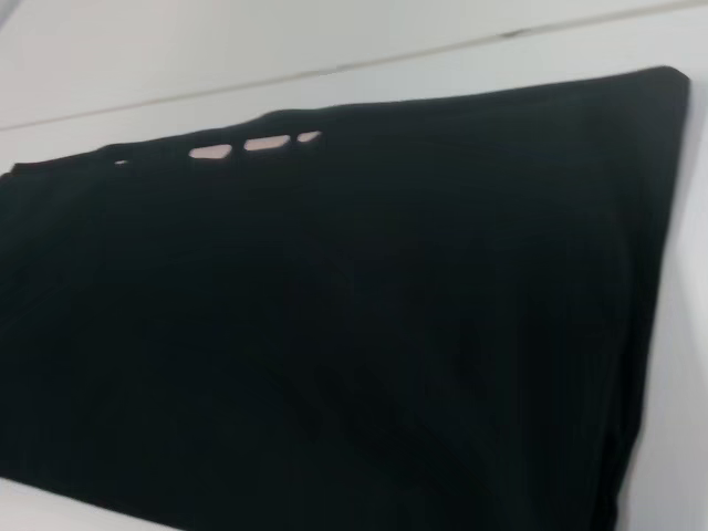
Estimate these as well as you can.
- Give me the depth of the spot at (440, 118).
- approx. 35.4 cm
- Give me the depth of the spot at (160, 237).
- approx. 41.6 cm
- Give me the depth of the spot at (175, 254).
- approx. 39.9 cm
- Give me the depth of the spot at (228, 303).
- approx. 35.3 cm
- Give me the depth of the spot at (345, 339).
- approx. 30.3 cm
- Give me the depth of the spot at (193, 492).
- approx. 29.7 cm
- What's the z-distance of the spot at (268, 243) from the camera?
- approx. 36.4 cm
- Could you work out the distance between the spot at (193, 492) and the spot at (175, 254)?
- approx. 15.2 cm
